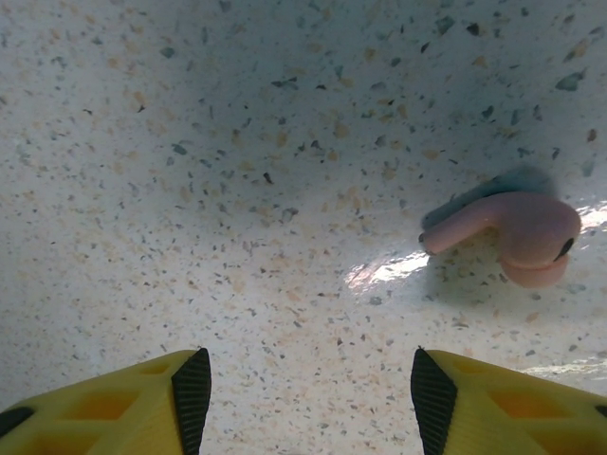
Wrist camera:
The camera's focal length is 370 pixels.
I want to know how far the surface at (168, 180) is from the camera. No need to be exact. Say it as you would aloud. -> Five inches.
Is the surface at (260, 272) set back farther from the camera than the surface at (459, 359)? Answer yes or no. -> Yes.
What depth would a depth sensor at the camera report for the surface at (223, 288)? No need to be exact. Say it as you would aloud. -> Five inches.
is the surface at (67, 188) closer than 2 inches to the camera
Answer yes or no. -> No.
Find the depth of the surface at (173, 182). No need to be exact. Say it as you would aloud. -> Five inches.
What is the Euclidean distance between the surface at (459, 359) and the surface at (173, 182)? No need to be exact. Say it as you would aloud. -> Four inches.
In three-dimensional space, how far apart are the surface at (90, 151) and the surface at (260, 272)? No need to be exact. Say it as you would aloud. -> Three inches.
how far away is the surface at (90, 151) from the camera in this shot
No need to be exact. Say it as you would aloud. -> Five inches.
